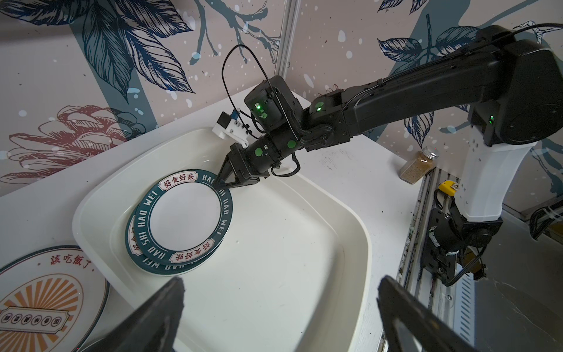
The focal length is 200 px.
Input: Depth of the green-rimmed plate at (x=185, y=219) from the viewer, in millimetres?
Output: 418 mm
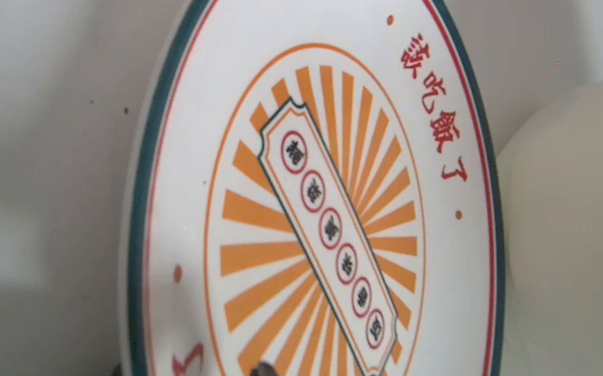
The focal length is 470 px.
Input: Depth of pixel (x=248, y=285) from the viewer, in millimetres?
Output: 110 mm
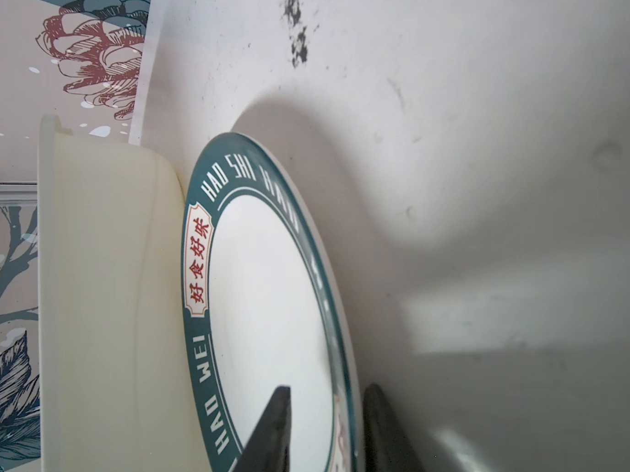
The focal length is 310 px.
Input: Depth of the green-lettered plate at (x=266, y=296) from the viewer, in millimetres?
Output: 143 mm
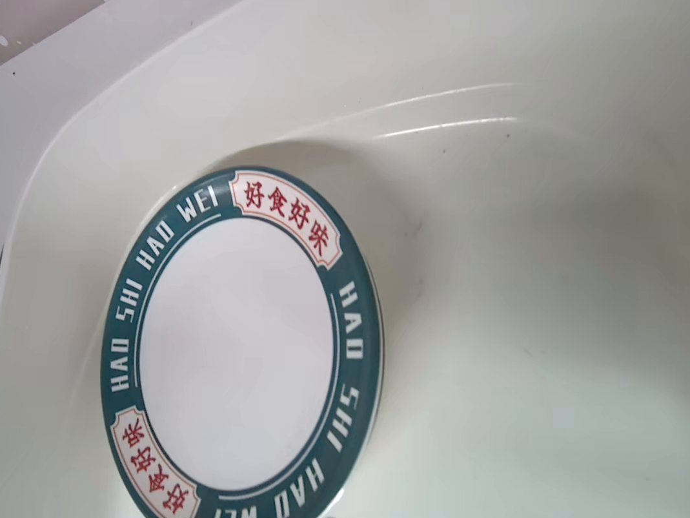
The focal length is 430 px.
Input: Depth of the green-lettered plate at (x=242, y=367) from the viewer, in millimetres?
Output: 215 mm
